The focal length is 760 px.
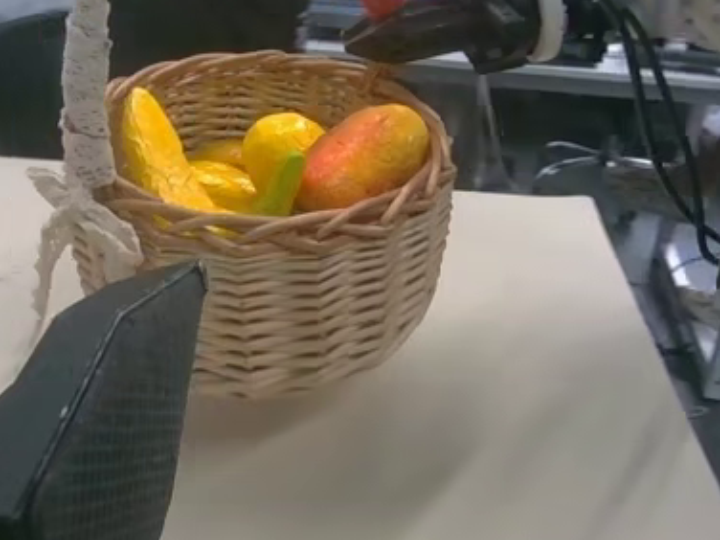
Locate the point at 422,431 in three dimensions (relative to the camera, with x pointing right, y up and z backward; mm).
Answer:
(32, -84, -396)

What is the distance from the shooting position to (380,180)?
362mm

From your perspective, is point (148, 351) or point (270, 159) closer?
point (148, 351)

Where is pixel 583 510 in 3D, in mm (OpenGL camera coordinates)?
(106, -114, -360)

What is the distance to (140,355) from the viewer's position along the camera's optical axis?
79mm

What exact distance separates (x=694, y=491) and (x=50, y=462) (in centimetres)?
37.9

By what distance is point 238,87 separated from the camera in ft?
1.47

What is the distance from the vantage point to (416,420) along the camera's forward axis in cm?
40.3

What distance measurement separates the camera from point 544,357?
0.46m

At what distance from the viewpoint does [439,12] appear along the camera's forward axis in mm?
397

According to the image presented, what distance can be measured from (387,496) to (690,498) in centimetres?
15.0

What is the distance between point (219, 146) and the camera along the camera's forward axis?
44.5 cm

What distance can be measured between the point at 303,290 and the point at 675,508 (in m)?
0.21

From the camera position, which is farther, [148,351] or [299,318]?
[299,318]

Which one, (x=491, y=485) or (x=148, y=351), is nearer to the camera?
(x=148, y=351)

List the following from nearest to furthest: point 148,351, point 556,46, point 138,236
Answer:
point 148,351 → point 138,236 → point 556,46

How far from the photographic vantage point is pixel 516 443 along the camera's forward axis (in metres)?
0.40

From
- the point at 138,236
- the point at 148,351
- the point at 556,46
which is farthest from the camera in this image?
the point at 556,46

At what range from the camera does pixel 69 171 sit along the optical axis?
0.974 feet

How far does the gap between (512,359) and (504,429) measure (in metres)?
0.06

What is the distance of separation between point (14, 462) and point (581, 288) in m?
0.50

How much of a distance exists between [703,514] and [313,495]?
18.7 cm

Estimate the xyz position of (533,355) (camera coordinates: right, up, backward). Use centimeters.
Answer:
(10.5, -5.1, -45.9)
